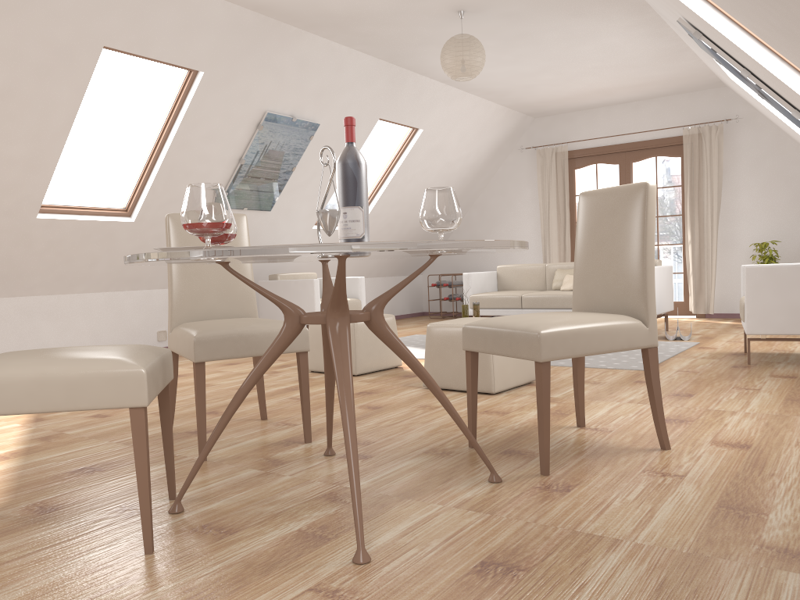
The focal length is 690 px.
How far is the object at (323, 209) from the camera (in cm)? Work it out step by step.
Opposite edges: (328, 146), (327, 236)
True size: about 27.8 cm
Size in pixels = sqrt((328 - 327)^2 + (236 - 146)^2) = 90 px
Depth = focal length * true size / size in pixels = 690 * 27.8 / 90 = 213.1 cm
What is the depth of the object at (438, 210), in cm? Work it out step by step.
Opposite edges: (440, 186), (440, 240)
True size: about 16.7 cm
Size in pixels = 240 - 186 = 54 px
Depth = focal length * true size / size in pixels = 690 * 16.7 / 54 = 213.4 cm
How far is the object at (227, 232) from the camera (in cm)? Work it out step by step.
Opposite edges: (231, 210), (211, 245)
True size: about 13.9 cm
Size in pixels = sqrt((231 - 211)^2 + (245 - 210)^2) = 40 px
Depth = focal length * true size / size in pixels = 690 * 13.9 / 40 = 239.8 cm
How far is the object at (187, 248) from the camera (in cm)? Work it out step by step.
Opposite edges: (154, 249), (233, 247)
True size: about 23.5 cm
Size in pixels = sqrt((233 - 154)^2 + (249 - 247)^2) = 79 px
Depth = focal length * true size / size in pixels = 690 * 23.5 / 79 = 205.3 cm
